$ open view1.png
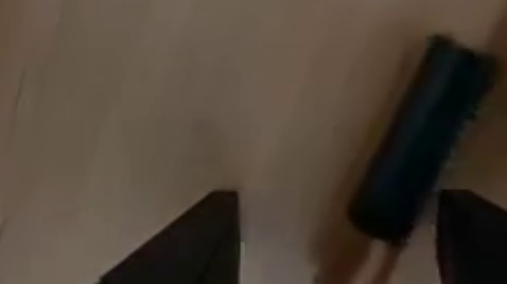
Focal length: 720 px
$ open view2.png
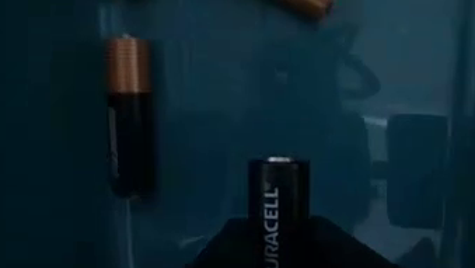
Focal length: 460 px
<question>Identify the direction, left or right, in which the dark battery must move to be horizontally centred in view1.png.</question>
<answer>left</answer>
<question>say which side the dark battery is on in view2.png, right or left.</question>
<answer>left</answer>
